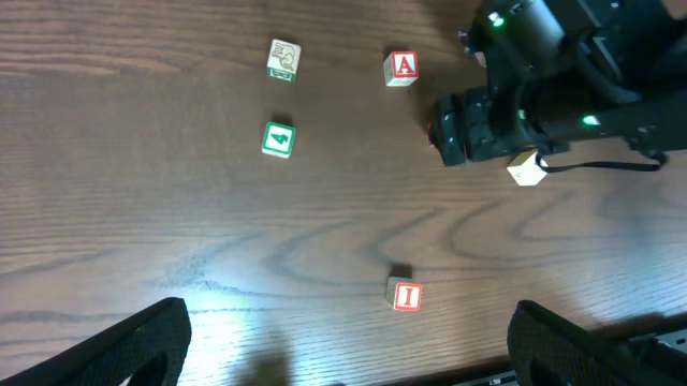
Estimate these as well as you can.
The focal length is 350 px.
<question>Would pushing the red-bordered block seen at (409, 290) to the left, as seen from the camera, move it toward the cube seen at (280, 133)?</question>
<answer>yes</answer>
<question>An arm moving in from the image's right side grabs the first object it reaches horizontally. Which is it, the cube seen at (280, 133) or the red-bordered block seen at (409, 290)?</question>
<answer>the red-bordered block</answer>
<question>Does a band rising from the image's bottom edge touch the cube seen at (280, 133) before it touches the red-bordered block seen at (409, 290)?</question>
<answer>no</answer>
